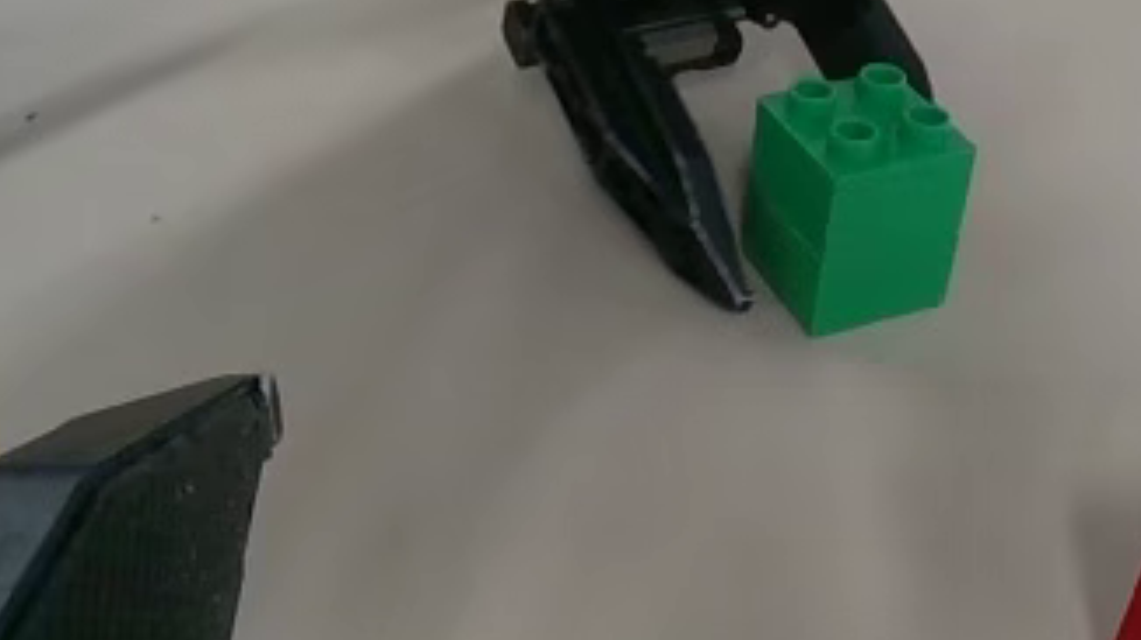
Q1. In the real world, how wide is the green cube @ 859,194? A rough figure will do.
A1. ~4 cm.

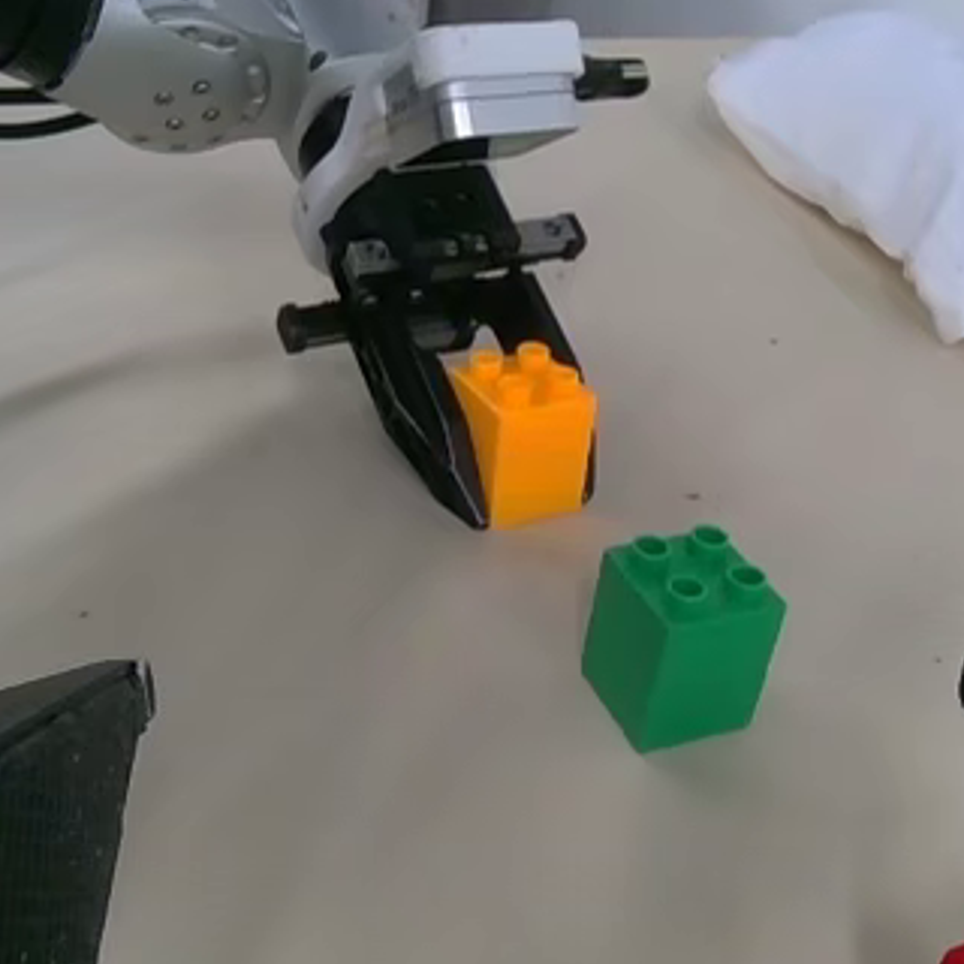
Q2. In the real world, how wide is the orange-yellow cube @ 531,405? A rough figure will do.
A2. ~4 cm.

